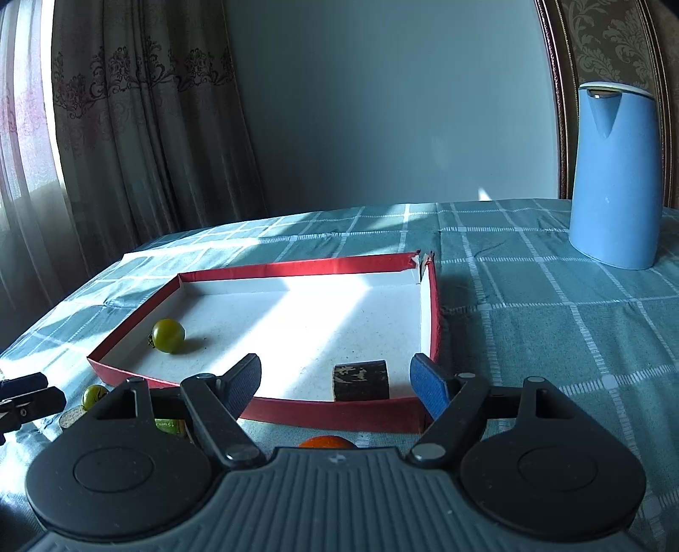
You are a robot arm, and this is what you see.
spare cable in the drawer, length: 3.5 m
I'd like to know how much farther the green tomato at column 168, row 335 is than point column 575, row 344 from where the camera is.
7.7cm.
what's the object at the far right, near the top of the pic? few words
a blue kettle or jug
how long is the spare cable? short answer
3.5 m
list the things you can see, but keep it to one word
One word can't hold a list; in view are a gripper, shallow box, green tomato, dark block, orange item, blue jug, tablecloth and curtains.
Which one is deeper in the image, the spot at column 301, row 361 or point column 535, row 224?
Point column 535, row 224.
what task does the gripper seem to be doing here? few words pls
sorting items into a box
